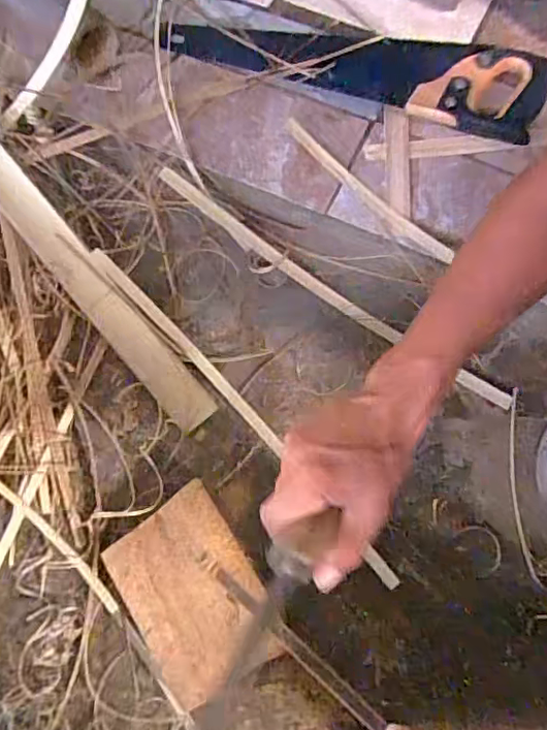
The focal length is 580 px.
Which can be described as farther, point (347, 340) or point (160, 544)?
point (347, 340)

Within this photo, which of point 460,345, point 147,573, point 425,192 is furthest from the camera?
point 425,192

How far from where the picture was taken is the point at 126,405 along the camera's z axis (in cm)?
61.4

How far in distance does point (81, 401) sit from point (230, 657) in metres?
0.284

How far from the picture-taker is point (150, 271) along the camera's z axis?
656mm

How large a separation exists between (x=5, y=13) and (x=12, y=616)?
0.661m

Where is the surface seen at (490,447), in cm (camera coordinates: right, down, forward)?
(22.6, 8.4, 59.4)

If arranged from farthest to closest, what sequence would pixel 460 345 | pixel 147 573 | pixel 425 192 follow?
1. pixel 425 192
2. pixel 147 573
3. pixel 460 345

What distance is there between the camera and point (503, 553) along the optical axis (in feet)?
1.884

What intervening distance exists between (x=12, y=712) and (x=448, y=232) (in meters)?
0.629

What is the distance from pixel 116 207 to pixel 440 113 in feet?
1.264

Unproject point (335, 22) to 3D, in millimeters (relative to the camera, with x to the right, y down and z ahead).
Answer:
(77, -420, 680)

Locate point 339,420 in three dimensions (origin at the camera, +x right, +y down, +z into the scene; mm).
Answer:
(47, 38, 412)

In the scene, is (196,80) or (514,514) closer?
(514,514)

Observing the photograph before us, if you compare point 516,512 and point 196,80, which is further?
point 196,80

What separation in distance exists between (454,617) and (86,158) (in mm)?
633

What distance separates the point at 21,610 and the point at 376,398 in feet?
1.375

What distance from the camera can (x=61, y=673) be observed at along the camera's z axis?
1.837 feet

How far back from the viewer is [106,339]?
0.616 meters

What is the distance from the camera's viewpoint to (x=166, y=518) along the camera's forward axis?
0.553 m

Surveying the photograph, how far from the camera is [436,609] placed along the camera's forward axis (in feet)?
1.864

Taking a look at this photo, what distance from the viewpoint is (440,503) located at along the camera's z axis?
591 mm

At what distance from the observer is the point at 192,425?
24.10 inches
